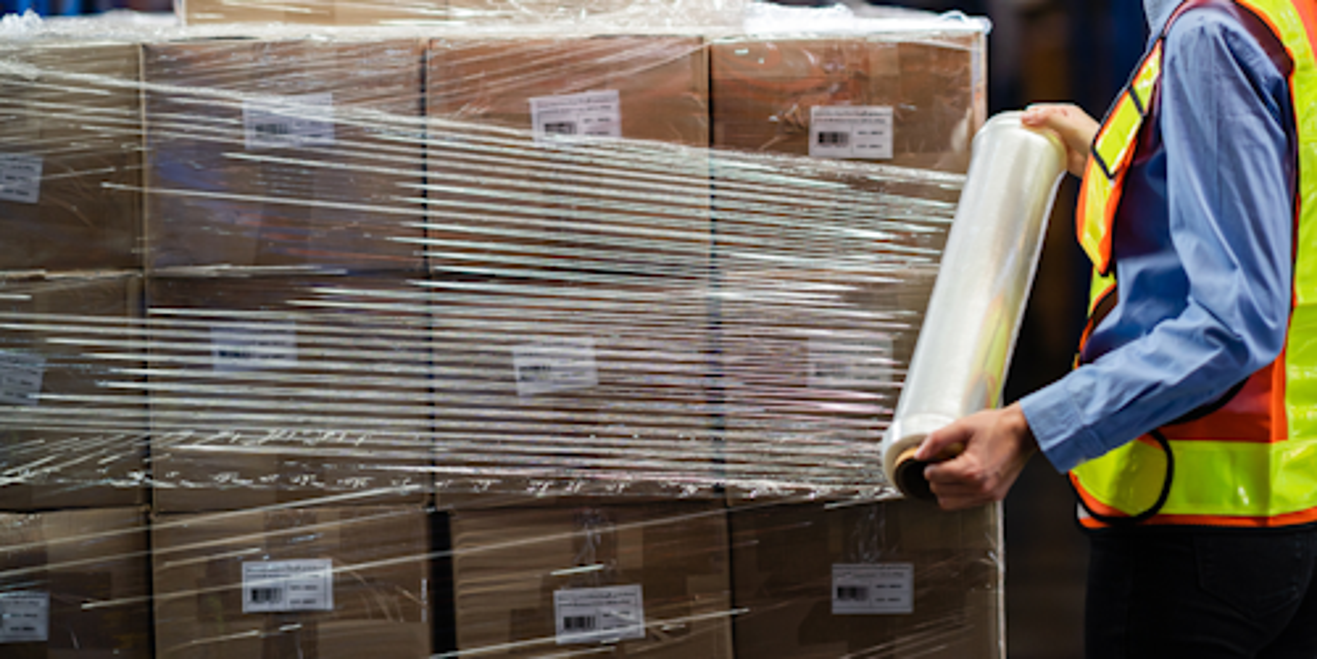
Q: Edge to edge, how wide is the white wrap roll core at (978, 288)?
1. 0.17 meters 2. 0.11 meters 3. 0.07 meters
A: 2
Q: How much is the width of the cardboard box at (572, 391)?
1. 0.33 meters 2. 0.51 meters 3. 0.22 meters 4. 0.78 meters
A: 1
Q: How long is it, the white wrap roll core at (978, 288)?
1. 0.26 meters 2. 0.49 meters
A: 2
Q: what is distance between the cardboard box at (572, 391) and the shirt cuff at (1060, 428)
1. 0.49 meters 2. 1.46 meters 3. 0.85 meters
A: 3
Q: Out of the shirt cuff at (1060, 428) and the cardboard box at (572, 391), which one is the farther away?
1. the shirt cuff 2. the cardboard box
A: 2
